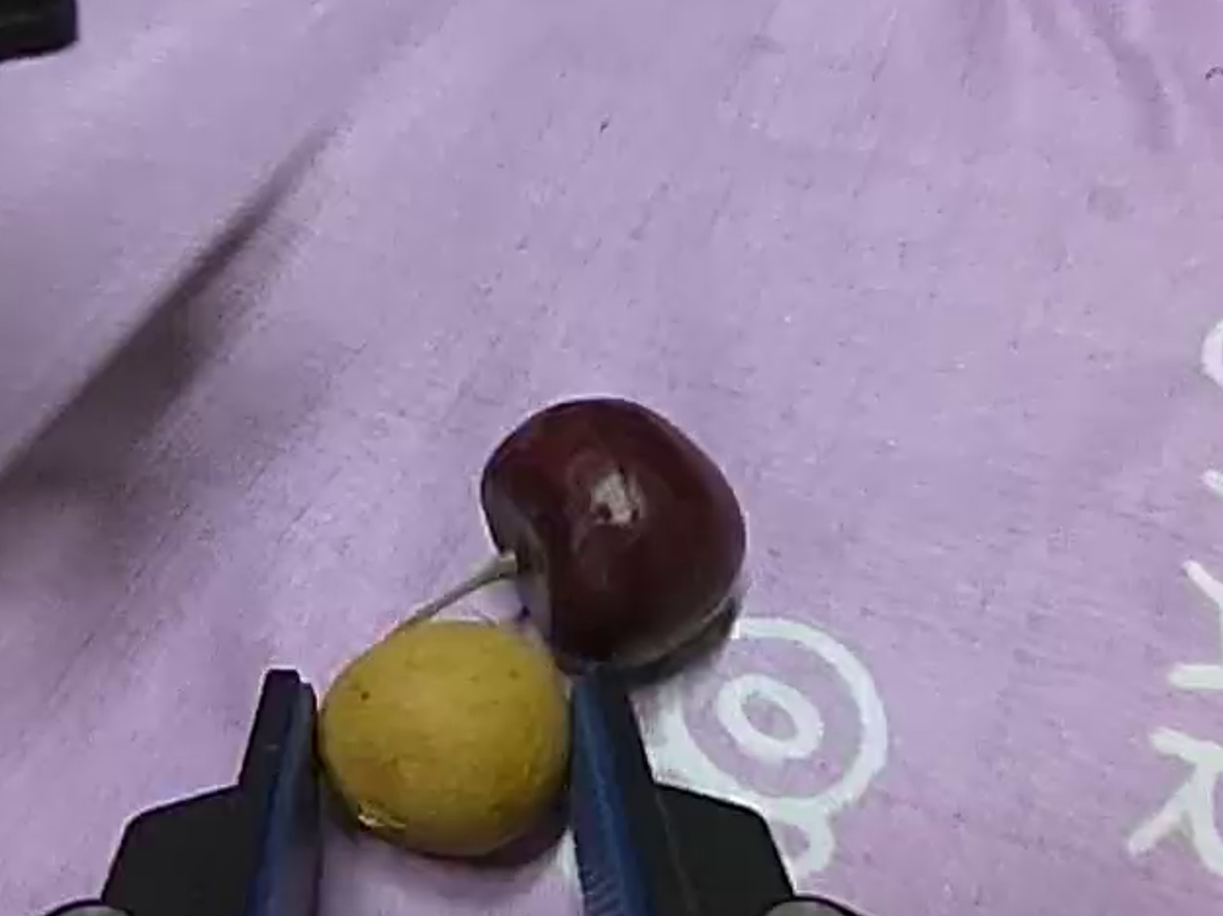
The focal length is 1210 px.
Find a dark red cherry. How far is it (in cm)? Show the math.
Location: (617, 527)
Edge pixels: (553, 406), (686, 654)
Size in the image = sqrt((686 - 553)^2 + (654 - 406)^2) = 281 px
True size: about 3.1 cm
Depth = focal length * true size / size in the image = 1210 * 3.1 / 281 = 13.3 cm
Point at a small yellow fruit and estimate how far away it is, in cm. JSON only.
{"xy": [445, 736], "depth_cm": 11.5}
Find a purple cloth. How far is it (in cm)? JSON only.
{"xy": [959, 145], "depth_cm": 18.3}
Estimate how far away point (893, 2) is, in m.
0.213
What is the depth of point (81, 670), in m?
0.152
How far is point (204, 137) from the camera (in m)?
0.231
